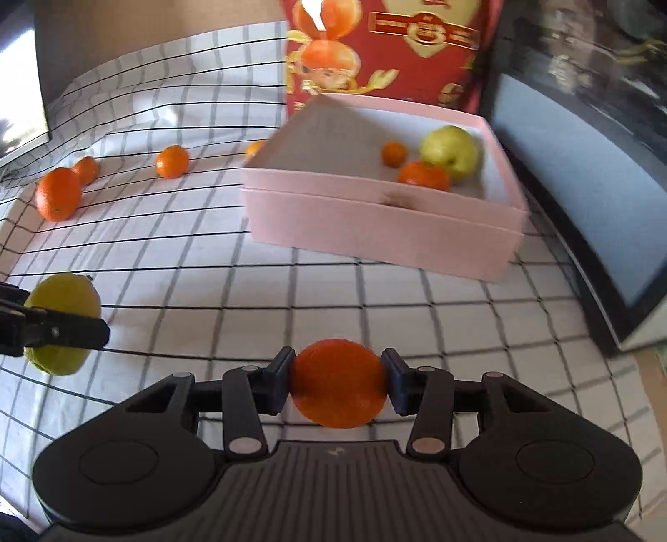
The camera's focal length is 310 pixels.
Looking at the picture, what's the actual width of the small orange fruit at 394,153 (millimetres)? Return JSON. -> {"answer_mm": 29}
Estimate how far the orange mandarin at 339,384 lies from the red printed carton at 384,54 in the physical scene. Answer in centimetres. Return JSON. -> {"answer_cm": 33.2}
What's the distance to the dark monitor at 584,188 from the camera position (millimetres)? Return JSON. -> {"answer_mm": 191}
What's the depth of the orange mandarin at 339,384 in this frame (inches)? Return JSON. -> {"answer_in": 4.2}
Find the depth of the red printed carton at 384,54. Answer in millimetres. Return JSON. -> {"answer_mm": 273}
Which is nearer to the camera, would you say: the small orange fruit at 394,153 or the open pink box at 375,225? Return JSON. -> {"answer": "open pink box"}
